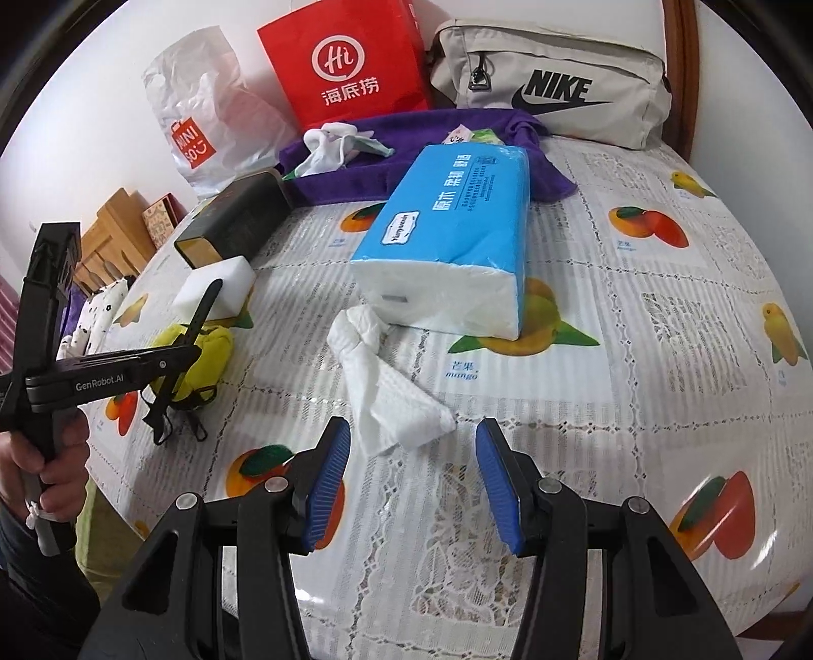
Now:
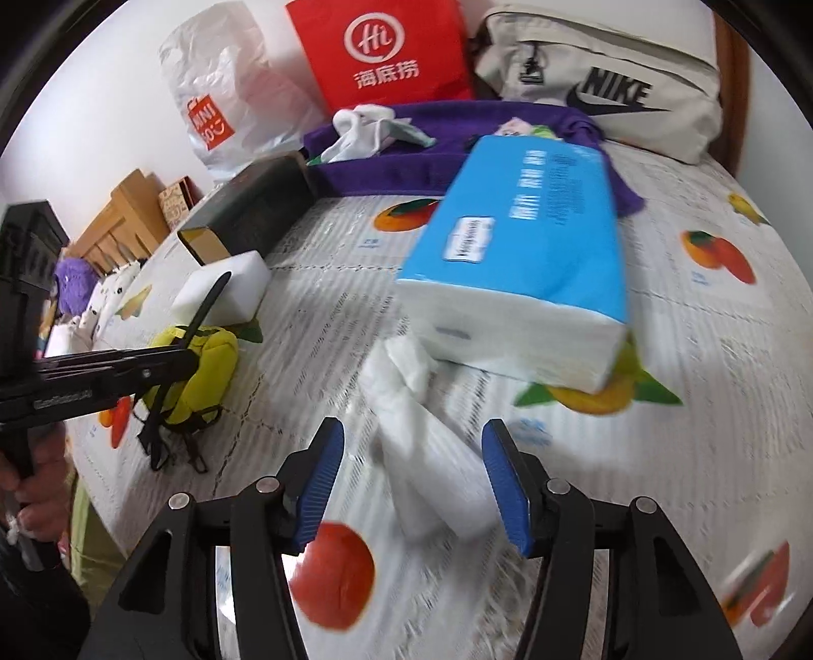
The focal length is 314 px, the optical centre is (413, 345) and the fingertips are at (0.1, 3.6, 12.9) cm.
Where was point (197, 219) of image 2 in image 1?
[192, 230]
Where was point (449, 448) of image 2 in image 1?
[398, 384]
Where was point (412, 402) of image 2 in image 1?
[367, 352]
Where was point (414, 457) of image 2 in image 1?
[371, 392]
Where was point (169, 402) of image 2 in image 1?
[176, 387]
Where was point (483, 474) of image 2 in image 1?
[425, 404]
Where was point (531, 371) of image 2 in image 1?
[460, 325]
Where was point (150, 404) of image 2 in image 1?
[157, 390]
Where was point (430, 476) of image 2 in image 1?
[384, 406]
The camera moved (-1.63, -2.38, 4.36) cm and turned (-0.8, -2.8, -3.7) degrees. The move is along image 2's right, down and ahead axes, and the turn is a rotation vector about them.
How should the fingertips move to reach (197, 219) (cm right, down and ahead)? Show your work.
Match in image 1: (192, 230)
Lens distortion: too large to triangulate
Depth by eye ~ 21.2 cm
Right of the camera ~ -19.0 cm
Down from the camera ~ -11.1 cm
Offset = (right, down, depth) - fingertips = (-19.0, -11.1, 21.2) - (0.1, 3.6, 12.9) = (-19.1, -14.7, 8.3) cm
Would closing now pinch that exact spot? no
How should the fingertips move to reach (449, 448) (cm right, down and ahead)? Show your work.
Match in image 1: (398, 384)
Lens distortion: small
With the camera's turn undone = (398, 384) rotated by (0.8, 2.8, 3.7) degrees = (411, 379)
Parallax in y = 379 - 448 = -69 px
Pixels from centre = 379 - 345 = 34 px
Depth = (focal length * move down - pixels from centre * move ahead) / parallax = (314 * (-2.38) - 34 * 4.36) / (-69) = (-747.32 - 148.24) / (-69) = -895.56 / (-69) = 13.0 cm
Right of the camera ~ 1.6 cm
Down from the camera ~ 4.5 cm
Offset = (right, down, depth) - fingertips = (1.6, 4.5, 13.0) - (0.1, 3.6, 12.9) = (1.5, 0.9, 0.1) cm
Would closing now pinch that exact spot? yes
